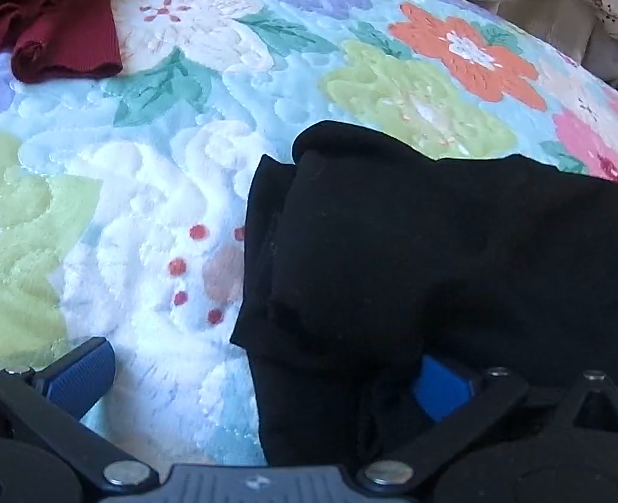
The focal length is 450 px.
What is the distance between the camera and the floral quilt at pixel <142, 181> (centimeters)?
17.1 centimetres
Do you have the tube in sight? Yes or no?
no
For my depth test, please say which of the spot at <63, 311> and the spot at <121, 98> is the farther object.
the spot at <121, 98>
